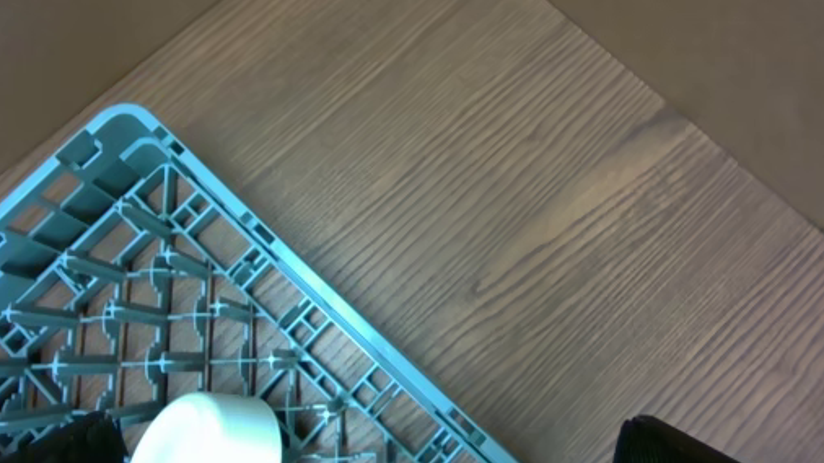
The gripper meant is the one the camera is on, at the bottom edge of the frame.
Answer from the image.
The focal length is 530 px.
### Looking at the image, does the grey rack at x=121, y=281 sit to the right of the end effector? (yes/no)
no

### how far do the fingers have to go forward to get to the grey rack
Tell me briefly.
Around 12.9 inches to go.

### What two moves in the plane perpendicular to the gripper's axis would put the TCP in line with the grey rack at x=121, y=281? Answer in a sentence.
It's 8.5 inches to the left and 5.6 inches down in the gripper's frame.

